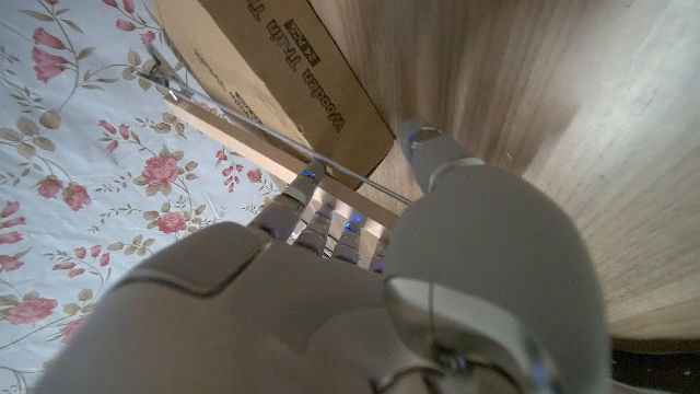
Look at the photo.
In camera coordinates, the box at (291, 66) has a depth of 6.8 in.
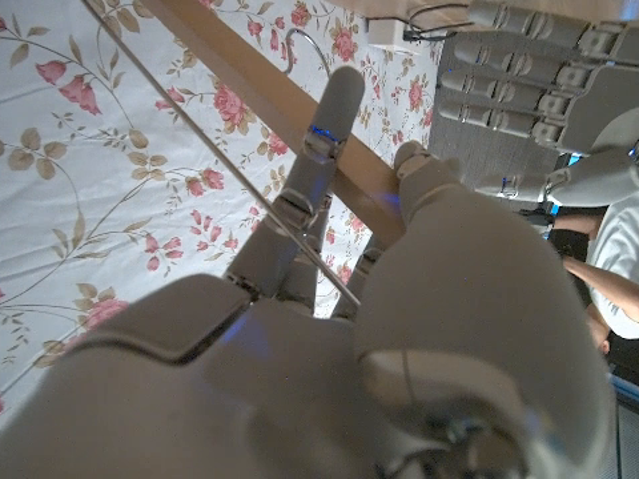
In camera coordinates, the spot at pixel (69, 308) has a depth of 17.6 in.
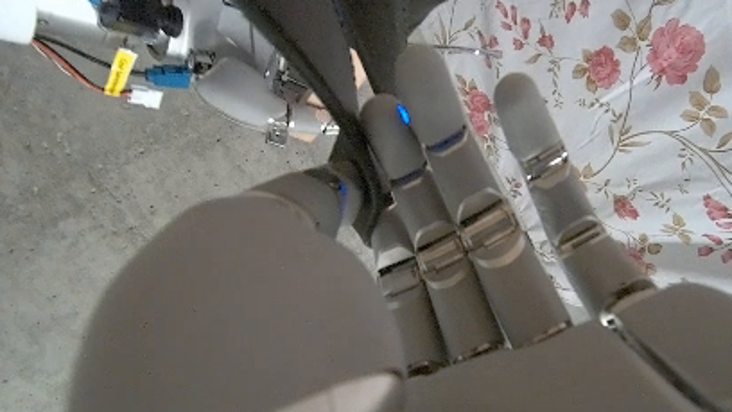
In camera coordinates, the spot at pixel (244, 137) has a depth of 29.0 in.
